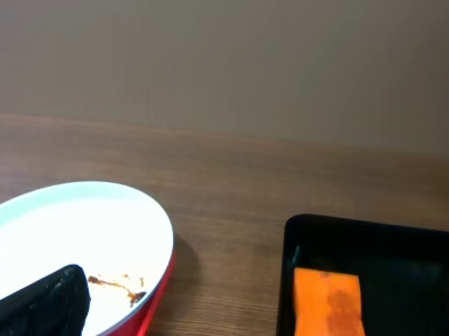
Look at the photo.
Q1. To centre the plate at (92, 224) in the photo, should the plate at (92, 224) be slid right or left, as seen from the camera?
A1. Right.

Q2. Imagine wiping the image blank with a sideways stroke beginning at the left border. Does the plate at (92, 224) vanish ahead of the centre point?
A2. Yes.

